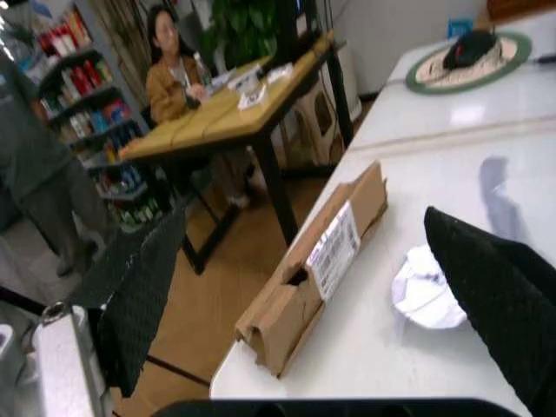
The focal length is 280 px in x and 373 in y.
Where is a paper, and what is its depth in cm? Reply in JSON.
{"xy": [423, 291], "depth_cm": 25.1}
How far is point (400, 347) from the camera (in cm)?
26.0
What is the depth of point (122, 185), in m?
2.55
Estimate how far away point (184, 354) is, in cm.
148.0
